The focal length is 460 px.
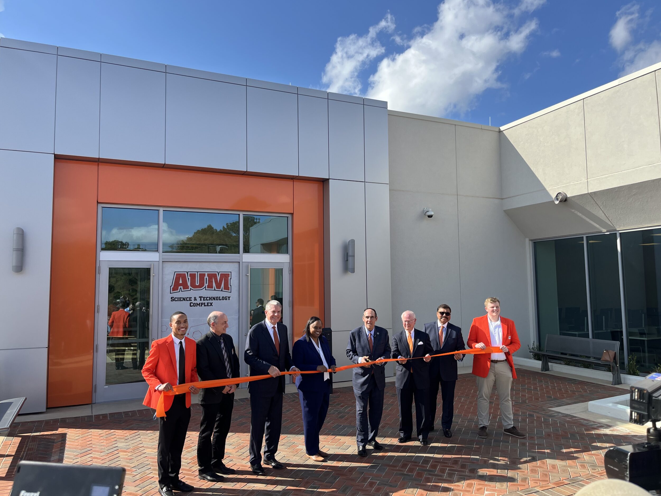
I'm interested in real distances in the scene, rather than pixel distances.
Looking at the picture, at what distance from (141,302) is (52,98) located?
393cm

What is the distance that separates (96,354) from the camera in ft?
27.3

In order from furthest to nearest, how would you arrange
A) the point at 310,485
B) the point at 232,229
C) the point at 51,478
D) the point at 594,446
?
1. the point at 232,229
2. the point at 594,446
3. the point at 310,485
4. the point at 51,478

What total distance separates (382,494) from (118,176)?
718cm

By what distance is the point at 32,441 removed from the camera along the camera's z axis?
616 centimetres

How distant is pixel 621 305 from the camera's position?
10.8 meters

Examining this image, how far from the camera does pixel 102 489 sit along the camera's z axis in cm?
235

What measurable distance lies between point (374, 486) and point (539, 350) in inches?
365

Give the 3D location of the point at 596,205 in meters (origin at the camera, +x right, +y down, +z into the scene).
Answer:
(6.20, -1.00, 10.79)

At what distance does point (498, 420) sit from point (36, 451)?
631cm

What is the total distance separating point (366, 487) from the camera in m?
4.72

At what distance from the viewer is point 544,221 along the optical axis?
12.4 metres

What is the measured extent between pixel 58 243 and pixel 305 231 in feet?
15.5

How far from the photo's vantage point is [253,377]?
5.18 meters

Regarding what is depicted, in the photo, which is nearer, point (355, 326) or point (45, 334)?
point (45, 334)

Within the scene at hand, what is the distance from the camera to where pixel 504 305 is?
42.0 feet

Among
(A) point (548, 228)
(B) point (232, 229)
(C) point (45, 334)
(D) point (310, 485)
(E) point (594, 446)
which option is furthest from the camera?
(A) point (548, 228)

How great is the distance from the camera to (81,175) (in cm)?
846

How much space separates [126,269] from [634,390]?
808 cm

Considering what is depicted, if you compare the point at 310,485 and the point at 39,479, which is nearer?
the point at 39,479

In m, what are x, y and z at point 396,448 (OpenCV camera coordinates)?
(0.82, 2.53, 5.83)

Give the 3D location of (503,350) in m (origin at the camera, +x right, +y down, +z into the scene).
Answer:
(2.33, 1.39, 6.24)

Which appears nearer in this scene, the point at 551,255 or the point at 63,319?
the point at 63,319
